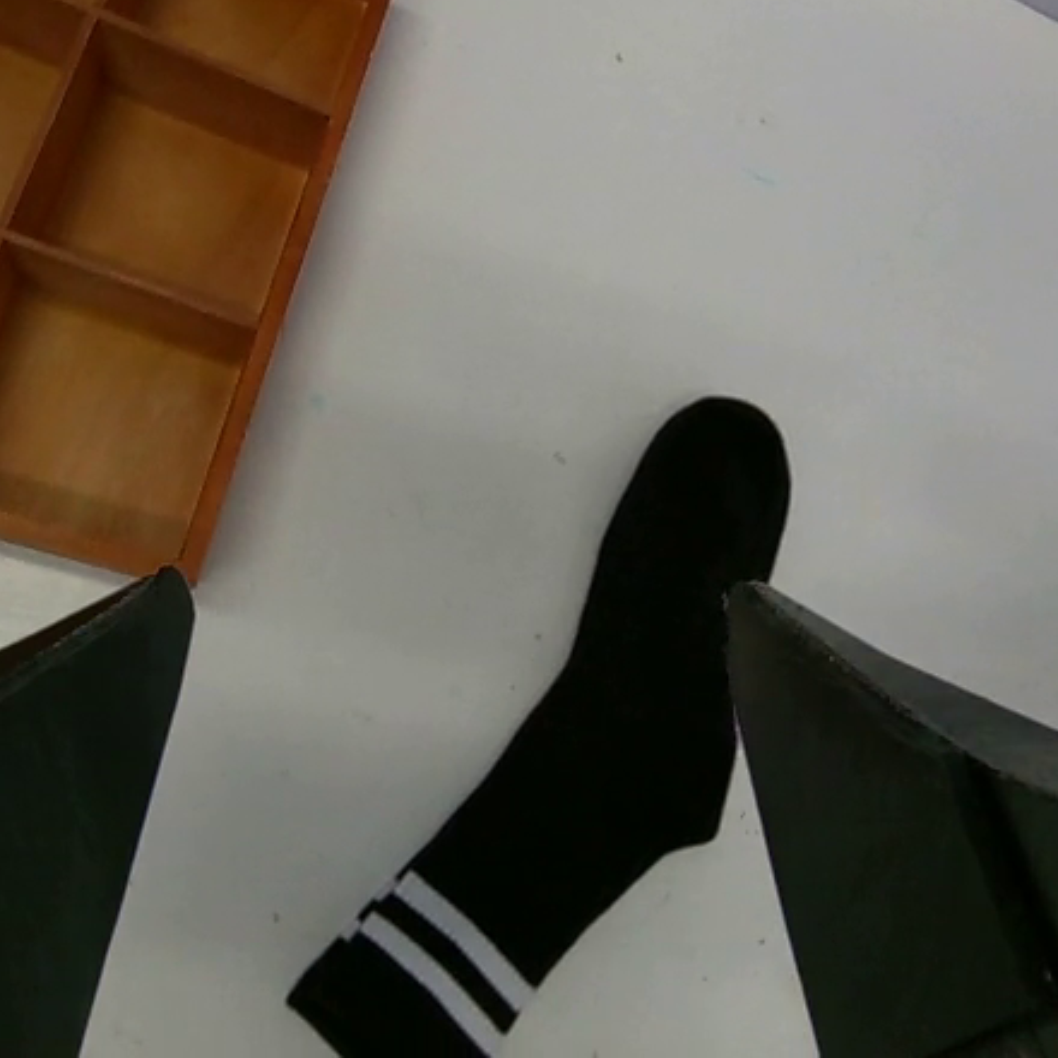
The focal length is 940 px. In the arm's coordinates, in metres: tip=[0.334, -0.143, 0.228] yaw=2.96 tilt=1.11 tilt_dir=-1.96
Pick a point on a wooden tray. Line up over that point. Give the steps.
Wooden tray: at (75, 198)
Spot straight below the gripper: (251, 630)
Gap right in the image ≈ -0.074 m
Gap up in the image ≈ 0.154 m
Image right, in the arm's axes = (cos(yaw), sin(yaw)) = (cos(2.96), sin(2.96)) = (-0.984, 0.181)
Image up, in the arm's axes = (-sin(yaw), cos(yaw)) = (-0.181, -0.984)
Move = gap right × image right + gap up × image up = -0.074 × (-0.984, 0.181) + 0.154 × (-0.181, -0.984) = (0.045, -0.165) m
Target = tip + move = (0.334, -0.143) + (0.045, -0.165) = (0.379, -0.308) m
Distance to move = √(0.045² + (-0.165)²) = 0.171 m
Lined up to begin with (within 0.02 m)? 0.171 ≥ 0.02, so no
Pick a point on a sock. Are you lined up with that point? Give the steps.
Sock: at (609, 780)
Spot straight below the gripper: (251, 630)
Gap right in the image ≈ 0.146 m
Gap up in the image ≈ -0.057 m
Image right, in the arm's axes = (cos(yaw), sin(yaw)) = (cos(2.96), sin(2.96)) = (-0.984, 0.181)
Image up, in the arm's axes = (-sin(yaw), cos(yaw)) = (-0.181, -0.984)
Move = gap right × image right + gap up × image up = 0.146 × (-0.984, 0.181) + (-0.057) × (-0.181, -0.984) = (-0.133, 0.083) m
Target = tip + move = (0.334, -0.143) + (-0.133, 0.083) = (0.201, -0.060) m
Distance to move = √((-0.133)² + 0.083²) = 0.157 m
Lined up (within 0.02 m)? 0.157 ≥ 0.02, so no
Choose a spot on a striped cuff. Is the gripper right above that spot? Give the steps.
Striped cuff: at (412, 979)
Spot straight below the gripper: (251, 630)
Gap right in the image ≈ 0.065 m
Gap up in the image ≈ -0.127 m
Image right, in the arm's axes = (cos(yaw), sin(yaw)) = (cos(2.96), sin(2.96)) = (-0.984, 0.181)
Image up, in the arm's axes = (-sin(yaw), cos(yaw)) = (-0.181, -0.984)
Move = gap right × image right + gap up × image up = 0.065 × (-0.984, 0.181) + (-0.127) × (-0.181, -0.984) = (-0.041, 0.137) m
Target = tip + move = (0.334, -0.143) + (-0.041, 0.137) = (0.293, -0.006) m
Distance to move = √((-0.041)² + 0.137²) = 0.143 m
Lined up (within 0.02 m)? 0.143 ≥ 0.02, so no
